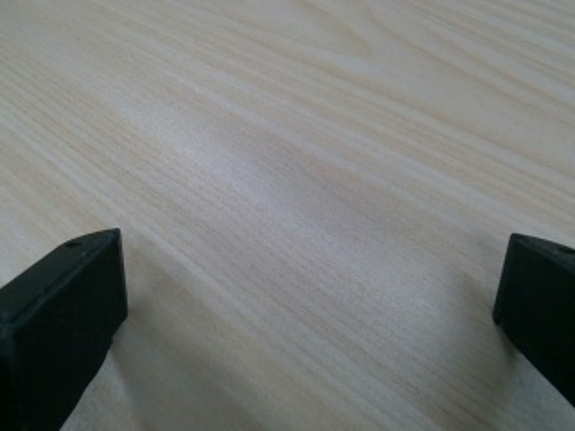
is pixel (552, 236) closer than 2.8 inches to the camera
No
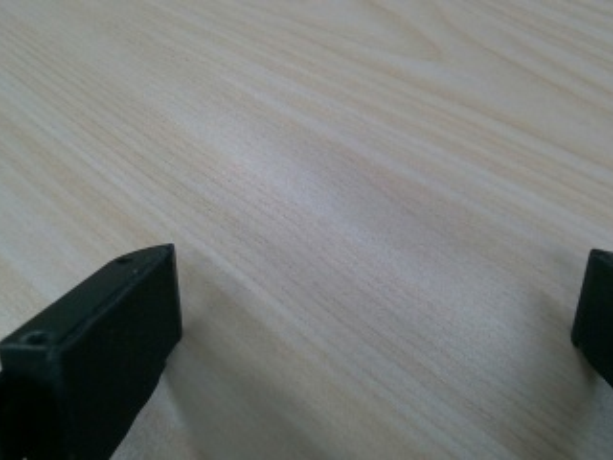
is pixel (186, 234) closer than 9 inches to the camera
Yes
